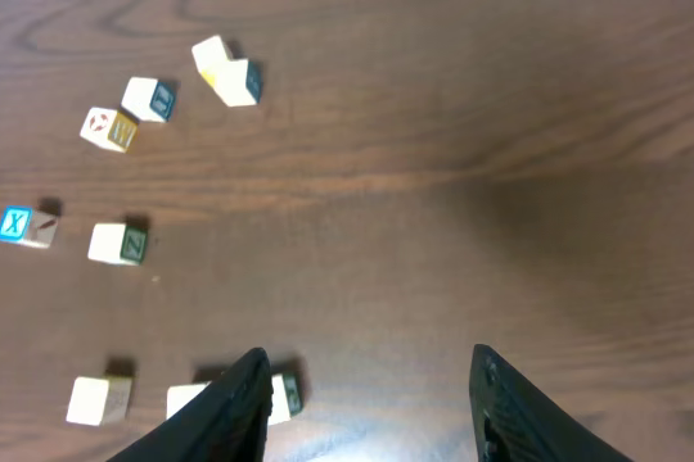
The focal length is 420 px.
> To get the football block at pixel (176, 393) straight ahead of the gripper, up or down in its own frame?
Down.
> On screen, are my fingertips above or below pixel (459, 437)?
Above.
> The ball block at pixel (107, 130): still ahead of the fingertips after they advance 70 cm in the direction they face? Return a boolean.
False
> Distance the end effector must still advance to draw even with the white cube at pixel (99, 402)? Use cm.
Approximately 16.2 cm.
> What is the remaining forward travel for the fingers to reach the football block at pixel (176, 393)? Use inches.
Approximately 6.3 in.
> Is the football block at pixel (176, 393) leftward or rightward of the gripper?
Left.
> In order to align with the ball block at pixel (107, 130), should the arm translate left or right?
Left.
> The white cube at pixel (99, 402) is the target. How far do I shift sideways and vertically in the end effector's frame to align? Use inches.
Left: 8.1 in, then down: 7.3 in.
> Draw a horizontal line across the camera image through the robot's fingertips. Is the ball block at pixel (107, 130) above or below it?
Above.
